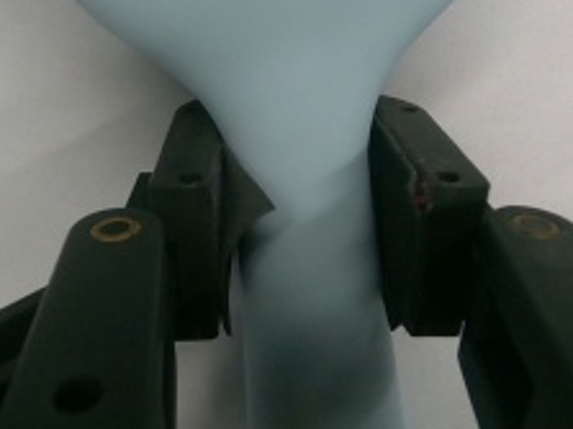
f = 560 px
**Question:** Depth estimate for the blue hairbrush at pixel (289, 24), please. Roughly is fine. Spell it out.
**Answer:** seven centimetres

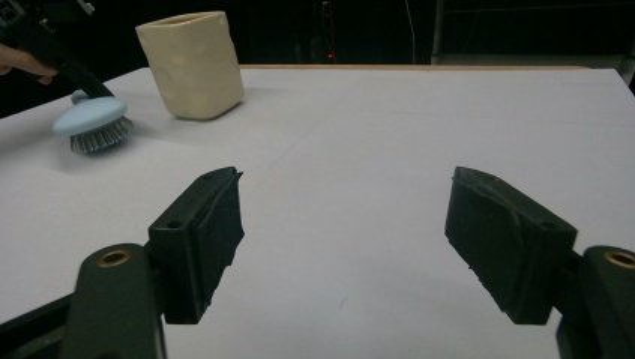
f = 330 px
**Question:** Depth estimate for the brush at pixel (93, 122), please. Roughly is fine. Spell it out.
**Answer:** thirty-two centimetres

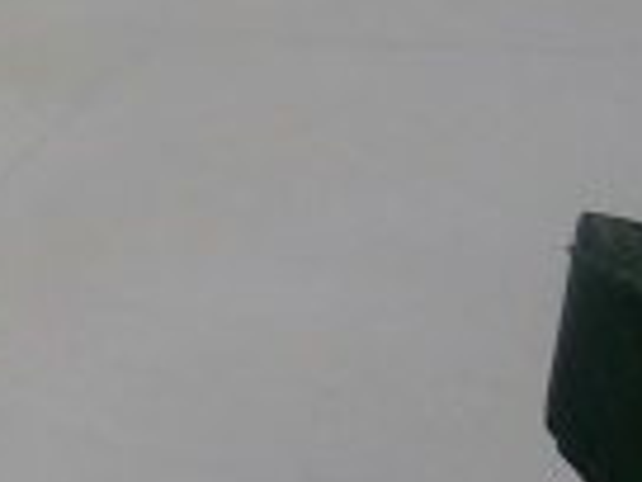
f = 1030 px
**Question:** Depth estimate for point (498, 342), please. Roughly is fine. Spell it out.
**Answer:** twenty-two centimetres

